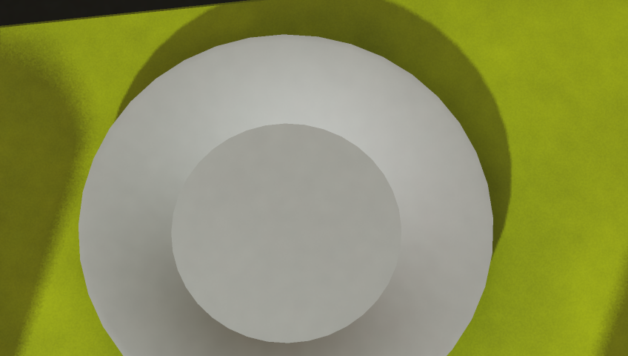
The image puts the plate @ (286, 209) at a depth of fifty-nine centimetres.
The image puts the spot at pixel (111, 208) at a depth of fifty-eight centimetres.
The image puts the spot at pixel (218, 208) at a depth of fifty-nine centimetres.
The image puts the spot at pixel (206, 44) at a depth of sixty-two centimetres.
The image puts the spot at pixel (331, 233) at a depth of fifty-eight centimetres.
